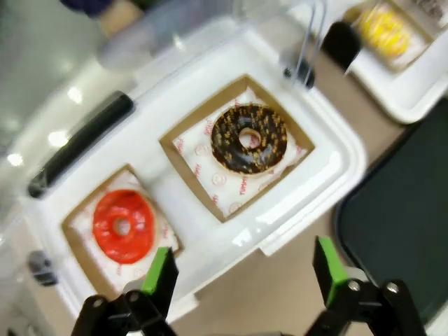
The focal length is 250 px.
Question: Would someone who claims the red donut located at 127,206 lies left of the image centre be mistaken?
Answer: no

Question: With y measured upward from the image's bottom edge, which of the red donut located at 127,206 or the chocolate donut located at 254,119 comes first when sorting by y ascending?
Answer: the red donut

Question: If the red donut located at 127,206 were spun around to face directly away from the chocolate donut located at 254,119, which side of the picture would it be facing, right or left?
Answer: left

Question: If this photo were turned upside down, which would then appear lower in it: the red donut located at 127,206 or the chocolate donut located at 254,119?
Answer: the chocolate donut

